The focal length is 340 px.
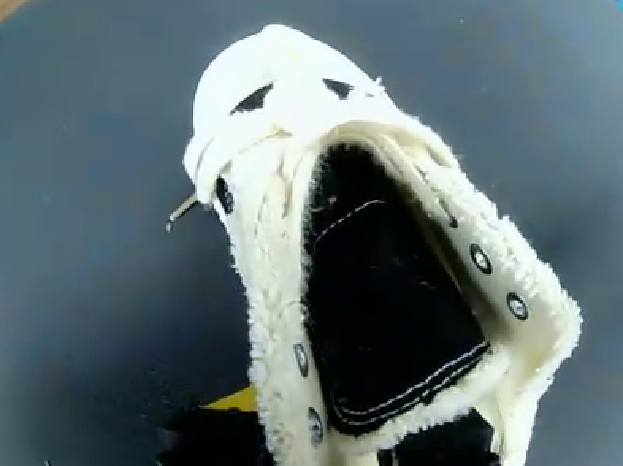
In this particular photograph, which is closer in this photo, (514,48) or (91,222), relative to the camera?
(91,222)

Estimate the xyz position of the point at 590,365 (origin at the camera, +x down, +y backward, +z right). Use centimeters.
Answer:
(8.8, -15.8, 19.3)

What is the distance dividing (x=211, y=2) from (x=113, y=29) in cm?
8.1

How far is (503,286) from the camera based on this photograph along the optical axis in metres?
0.08

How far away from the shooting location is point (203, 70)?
0.604ft

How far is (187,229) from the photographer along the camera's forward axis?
0.17m

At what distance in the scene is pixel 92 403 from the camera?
0.15 m

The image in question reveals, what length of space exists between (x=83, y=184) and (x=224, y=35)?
130 mm

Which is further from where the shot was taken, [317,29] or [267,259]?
[317,29]

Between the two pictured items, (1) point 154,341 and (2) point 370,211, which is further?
(1) point 154,341

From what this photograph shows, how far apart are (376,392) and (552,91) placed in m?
0.26

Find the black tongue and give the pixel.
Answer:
[373,317]

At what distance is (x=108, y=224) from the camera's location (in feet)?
0.54

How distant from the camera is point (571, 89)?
19.6cm

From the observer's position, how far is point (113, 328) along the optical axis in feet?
0.51

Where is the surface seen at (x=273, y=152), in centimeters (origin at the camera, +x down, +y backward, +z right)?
(-2.2, -8.8, -1.0)

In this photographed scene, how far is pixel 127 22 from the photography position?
0.19 metres

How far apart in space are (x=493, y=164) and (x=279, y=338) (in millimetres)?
174
